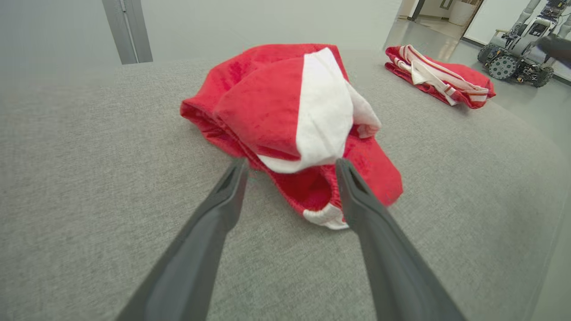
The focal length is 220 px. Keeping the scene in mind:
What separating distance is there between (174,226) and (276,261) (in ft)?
0.223

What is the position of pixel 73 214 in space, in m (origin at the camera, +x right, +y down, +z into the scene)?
(-0.133, 0.040, 0.128)

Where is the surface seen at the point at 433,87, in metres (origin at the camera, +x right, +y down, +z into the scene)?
(0.250, -0.108, 0.361)

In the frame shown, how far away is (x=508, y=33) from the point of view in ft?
6.580

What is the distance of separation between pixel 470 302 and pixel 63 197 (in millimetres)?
288

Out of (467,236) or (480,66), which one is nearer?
(467,236)

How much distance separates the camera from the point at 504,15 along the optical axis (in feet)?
8.344

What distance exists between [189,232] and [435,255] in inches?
7.02

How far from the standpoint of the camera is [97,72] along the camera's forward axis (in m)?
0.256

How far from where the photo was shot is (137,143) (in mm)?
176

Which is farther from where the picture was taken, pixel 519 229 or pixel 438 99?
pixel 438 99

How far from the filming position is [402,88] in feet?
1.183

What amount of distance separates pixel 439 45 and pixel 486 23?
2.906 ft

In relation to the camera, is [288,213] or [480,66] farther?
[480,66]

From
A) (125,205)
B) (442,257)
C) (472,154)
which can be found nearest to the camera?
(125,205)

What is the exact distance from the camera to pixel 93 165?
155mm

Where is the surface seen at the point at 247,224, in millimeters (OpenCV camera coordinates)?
(-26, 49, 144)

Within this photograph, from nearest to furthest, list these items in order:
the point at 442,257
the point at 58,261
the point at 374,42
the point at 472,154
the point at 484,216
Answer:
the point at 58,261 < the point at 442,257 < the point at 484,216 < the point at 472,154 < the point at 374,42

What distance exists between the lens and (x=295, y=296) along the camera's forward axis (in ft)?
0.400

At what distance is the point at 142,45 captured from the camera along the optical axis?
0.532 m

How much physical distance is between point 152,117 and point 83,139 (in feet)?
0.183

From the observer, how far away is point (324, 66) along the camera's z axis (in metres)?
0.127

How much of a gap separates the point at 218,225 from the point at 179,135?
0.144m
